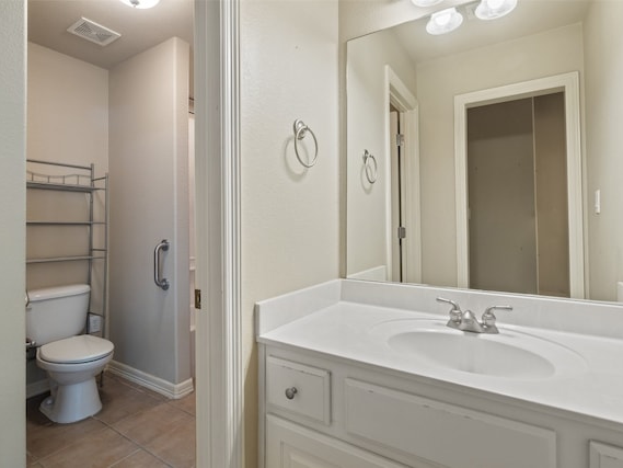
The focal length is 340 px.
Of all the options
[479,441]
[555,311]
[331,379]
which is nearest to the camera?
[479,441]

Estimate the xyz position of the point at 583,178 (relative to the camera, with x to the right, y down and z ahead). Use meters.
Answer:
(0.89, -0.18, 1.11)

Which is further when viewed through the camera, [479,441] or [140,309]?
[140,309]

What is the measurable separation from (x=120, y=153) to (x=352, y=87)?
1.93 meters

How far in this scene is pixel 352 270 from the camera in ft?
4.94

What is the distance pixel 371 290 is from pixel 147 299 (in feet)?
5.59

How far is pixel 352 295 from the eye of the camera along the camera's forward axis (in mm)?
1470

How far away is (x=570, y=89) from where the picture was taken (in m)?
1.13

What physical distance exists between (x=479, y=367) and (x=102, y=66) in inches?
123

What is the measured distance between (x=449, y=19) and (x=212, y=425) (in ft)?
5.40

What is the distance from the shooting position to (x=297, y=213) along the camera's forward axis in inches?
48.8

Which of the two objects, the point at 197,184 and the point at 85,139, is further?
the point at 85,139

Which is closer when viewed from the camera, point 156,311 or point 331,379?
point 331,379

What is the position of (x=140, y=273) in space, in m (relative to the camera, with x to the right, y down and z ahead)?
(-1.21, 0.28, 2.41)

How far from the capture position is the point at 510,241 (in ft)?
4.08

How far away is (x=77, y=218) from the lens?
251 centimetres

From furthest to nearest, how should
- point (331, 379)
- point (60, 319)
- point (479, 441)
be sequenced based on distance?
1. point (60, 319)
2. point (331, 379)
3. point (479, 441)

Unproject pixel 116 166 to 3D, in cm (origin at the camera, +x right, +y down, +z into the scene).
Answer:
(-149, -52, 259)

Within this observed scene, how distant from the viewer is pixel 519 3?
1.19m

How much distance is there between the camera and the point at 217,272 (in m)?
0.98

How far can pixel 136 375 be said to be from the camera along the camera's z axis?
2435 mm

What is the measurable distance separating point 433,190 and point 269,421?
3.41 ft

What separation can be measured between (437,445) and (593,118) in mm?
1104
